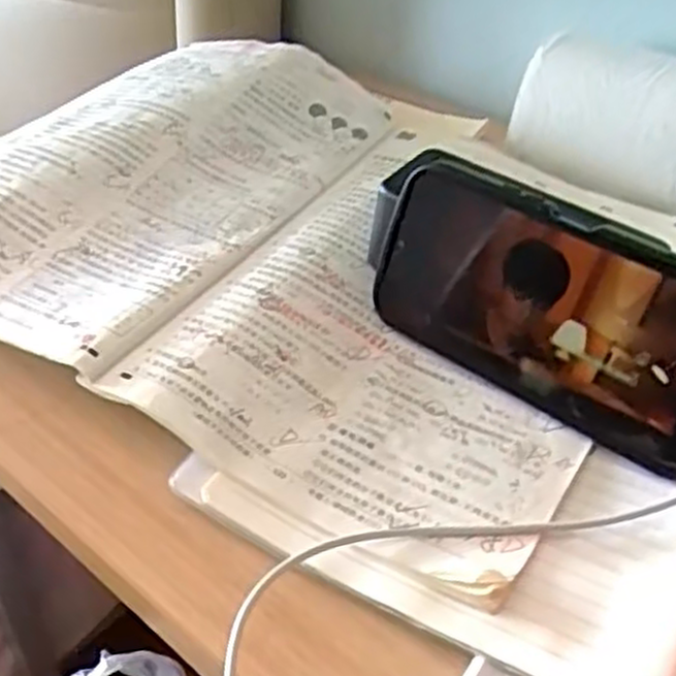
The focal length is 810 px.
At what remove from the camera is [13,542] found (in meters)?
0.67

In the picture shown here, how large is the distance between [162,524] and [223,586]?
39mm

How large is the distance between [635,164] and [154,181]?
0.909ft

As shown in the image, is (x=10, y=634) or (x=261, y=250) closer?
(x=261, y=250)

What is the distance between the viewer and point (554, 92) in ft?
1.68

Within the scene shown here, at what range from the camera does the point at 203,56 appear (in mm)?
560

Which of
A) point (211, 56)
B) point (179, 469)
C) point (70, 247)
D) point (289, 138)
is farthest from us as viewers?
point (211, 56)

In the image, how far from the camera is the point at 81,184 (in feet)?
1.52

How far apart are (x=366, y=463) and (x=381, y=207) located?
13.4 centimetres

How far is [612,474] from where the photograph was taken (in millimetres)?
346

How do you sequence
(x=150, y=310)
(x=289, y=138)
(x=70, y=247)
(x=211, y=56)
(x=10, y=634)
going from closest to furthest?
(x=150, y=310)
(x=70, y=247)
(x=289, y=138)
(x=211, y=56)
(x=10, y=634)

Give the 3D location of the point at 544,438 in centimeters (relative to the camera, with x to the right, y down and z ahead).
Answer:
(8.8, 4.4, 35.9)

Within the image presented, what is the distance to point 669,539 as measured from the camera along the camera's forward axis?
0.32 m

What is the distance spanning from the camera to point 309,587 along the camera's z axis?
30.8cm

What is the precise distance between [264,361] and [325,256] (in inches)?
3.34

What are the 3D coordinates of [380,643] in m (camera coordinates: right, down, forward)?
(0.015, 0.112, 0.292)

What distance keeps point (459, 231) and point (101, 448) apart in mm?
188

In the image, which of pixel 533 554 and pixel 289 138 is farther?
pixel 289 138

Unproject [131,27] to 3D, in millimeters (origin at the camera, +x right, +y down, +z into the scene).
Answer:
(-195, -289, 761)

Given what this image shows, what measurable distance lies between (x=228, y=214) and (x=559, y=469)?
22.5 cm

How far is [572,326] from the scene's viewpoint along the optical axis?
0.35 metres

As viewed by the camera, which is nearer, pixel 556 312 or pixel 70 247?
pixel 556 312

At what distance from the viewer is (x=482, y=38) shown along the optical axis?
0.80 meters
